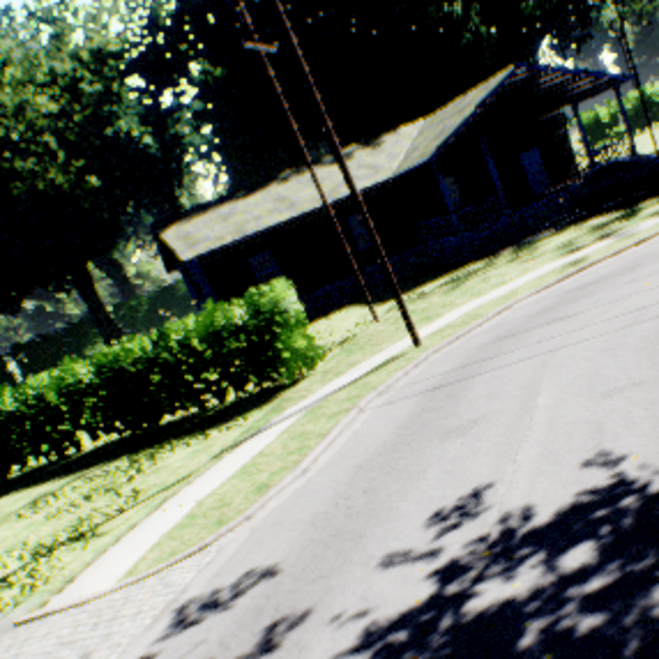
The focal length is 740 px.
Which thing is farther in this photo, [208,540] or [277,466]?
[277,466]

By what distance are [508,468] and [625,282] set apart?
29.2 feet

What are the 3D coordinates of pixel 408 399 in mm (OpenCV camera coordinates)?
(1636, 1441, 14741)

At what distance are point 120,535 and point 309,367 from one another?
334 inches

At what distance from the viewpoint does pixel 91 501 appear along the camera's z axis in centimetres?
1820

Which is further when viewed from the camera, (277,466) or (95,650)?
(277,466)

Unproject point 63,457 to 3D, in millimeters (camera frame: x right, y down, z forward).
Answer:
(-8222, 4260, 25233)

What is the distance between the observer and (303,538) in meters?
10.1

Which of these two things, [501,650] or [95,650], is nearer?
[501,650]

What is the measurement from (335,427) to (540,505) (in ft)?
23.6

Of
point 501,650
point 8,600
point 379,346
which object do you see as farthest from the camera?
point 379,346

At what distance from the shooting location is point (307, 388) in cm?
1976

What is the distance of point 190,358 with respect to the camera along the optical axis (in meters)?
22.6

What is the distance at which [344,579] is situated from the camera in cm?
834

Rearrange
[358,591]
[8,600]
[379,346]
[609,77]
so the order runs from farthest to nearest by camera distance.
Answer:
[609,77], [379,346], [8,600], [358,591]

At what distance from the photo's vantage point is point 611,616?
5.48 m

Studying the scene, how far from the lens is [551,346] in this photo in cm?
1387

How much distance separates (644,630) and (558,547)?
1.74 m

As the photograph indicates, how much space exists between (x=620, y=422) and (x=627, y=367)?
2148 mm

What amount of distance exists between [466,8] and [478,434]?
42804mm

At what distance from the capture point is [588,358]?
1221 centimetres

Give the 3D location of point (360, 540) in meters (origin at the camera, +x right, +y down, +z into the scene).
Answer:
(0.41, 2.69, 9.19)

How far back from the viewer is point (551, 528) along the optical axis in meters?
7.27
